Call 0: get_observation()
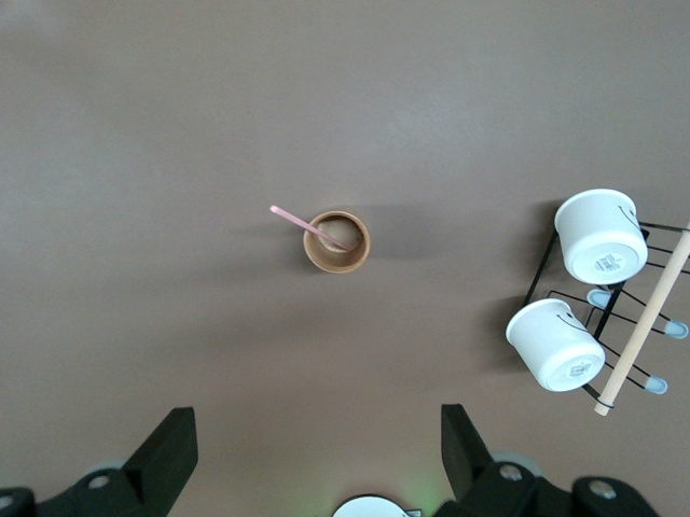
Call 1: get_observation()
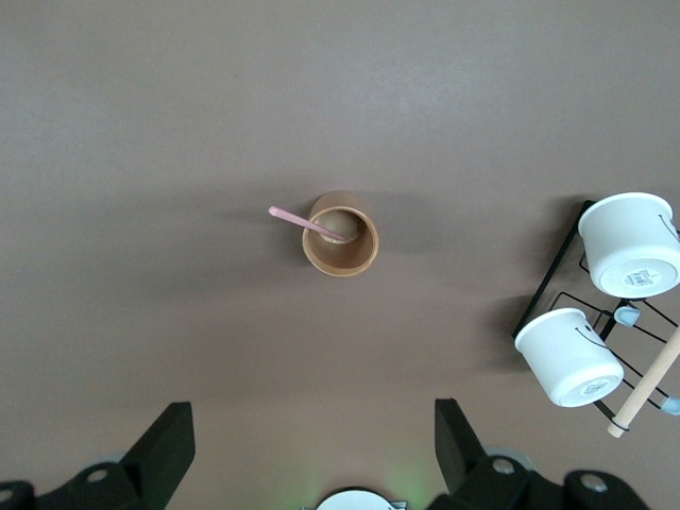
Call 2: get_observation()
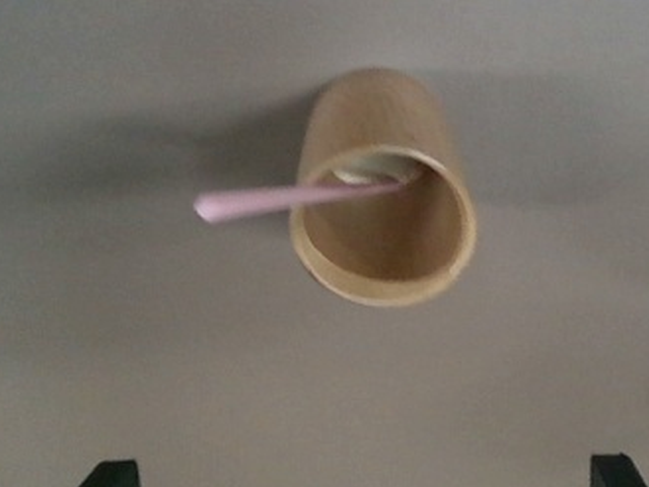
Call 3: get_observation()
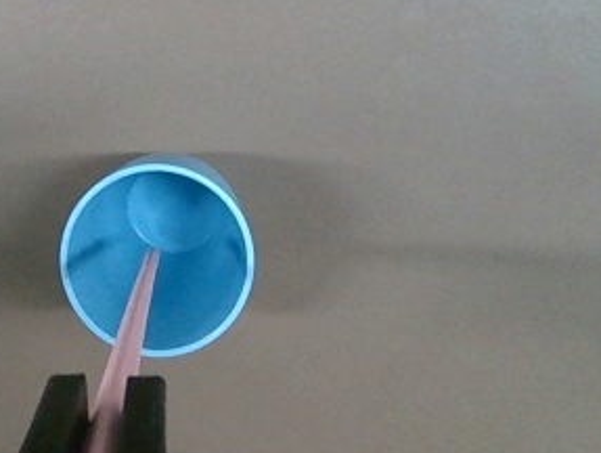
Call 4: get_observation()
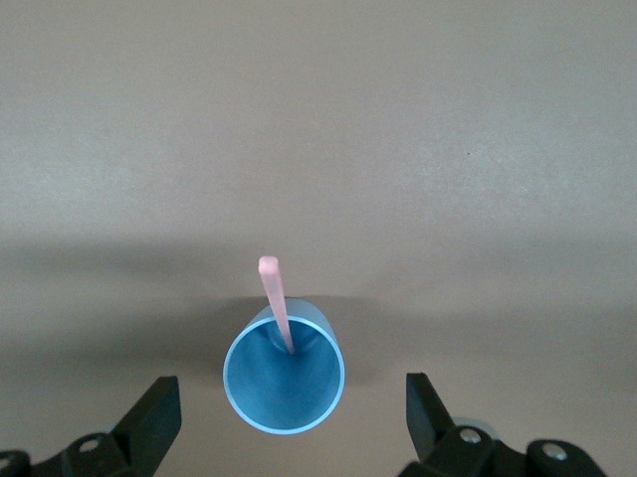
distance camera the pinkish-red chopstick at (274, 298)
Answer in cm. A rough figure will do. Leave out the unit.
21

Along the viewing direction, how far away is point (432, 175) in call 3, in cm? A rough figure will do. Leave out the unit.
43

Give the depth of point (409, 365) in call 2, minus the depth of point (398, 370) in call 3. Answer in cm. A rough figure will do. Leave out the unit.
7

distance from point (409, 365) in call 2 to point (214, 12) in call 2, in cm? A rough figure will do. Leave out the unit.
26

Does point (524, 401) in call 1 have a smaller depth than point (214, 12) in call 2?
No

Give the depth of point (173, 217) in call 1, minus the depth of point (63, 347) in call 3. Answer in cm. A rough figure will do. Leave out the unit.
12

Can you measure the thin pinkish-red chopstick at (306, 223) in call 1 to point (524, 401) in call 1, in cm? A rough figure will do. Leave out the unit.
48

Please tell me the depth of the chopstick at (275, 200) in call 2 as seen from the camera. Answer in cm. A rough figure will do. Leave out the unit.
29

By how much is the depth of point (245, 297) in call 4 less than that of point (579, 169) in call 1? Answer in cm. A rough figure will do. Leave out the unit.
20

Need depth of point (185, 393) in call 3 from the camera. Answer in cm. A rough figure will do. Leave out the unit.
45

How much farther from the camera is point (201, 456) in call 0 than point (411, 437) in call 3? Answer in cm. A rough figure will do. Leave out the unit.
26

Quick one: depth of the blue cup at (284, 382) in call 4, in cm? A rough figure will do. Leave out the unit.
31

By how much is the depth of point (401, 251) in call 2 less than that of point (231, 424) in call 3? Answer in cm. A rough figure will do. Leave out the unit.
7

